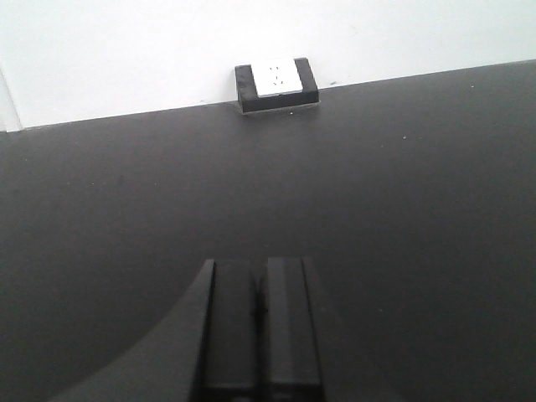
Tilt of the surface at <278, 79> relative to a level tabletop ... 31 deg
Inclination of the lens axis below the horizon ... 31 deg
